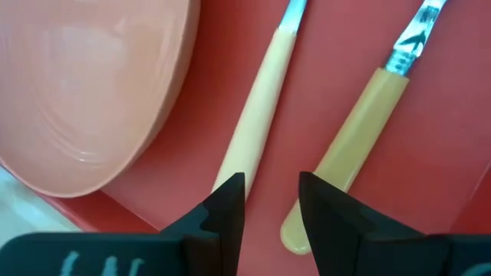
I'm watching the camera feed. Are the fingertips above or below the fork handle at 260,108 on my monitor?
Below
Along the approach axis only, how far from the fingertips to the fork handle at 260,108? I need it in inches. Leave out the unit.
0.9
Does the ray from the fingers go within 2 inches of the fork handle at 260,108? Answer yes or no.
Yes
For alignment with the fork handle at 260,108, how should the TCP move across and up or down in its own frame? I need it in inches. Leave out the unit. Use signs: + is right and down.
[-0.2, -1.1]
